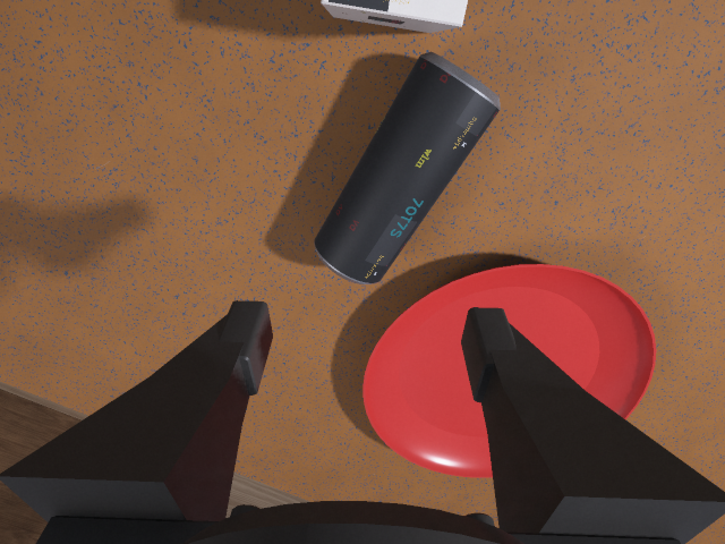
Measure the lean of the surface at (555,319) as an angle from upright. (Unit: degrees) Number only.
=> 90
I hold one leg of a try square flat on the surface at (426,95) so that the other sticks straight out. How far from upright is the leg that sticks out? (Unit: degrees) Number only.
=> 38
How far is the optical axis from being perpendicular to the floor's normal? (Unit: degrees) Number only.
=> 61
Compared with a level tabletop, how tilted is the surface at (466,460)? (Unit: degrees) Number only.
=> 37
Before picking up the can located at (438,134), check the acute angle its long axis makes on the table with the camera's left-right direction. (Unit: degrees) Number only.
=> 60
